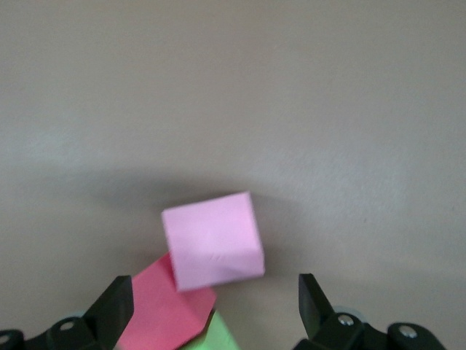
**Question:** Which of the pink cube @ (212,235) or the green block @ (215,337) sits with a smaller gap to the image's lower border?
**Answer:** the green block

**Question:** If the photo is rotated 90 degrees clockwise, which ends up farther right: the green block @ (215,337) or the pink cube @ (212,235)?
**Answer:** the pink cube

